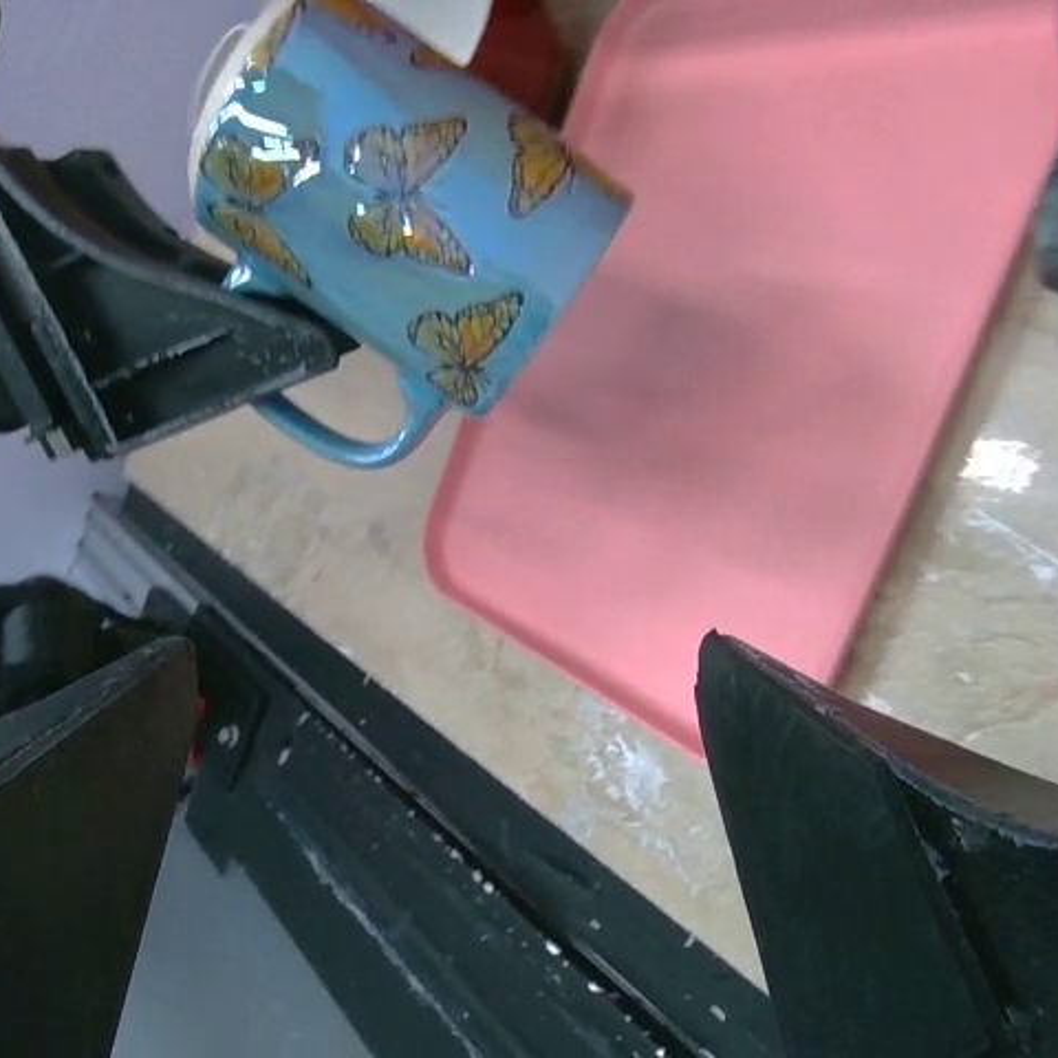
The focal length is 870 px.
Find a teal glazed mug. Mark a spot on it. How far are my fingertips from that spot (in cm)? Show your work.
Where the fingertips would meet: at (443, 647), depth ≈ 14.9 cm
Teal glazed mug: at (378, 188), depth ≈ 23.6 cm
Forward = object depth − fingertip depth = 23.6 − 14.9 = 8.7 cm
Right of the fingertips ≈ -1.9 cm
Down from the fingertips ≈ -11.5 cm
Distance = √(forward² + right² + down²) = √(8.7² + (-1.9)² + (-11.5)²) = 14.5 cm
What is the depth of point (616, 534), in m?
0.36
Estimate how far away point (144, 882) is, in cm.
12.3
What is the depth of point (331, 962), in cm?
44.6
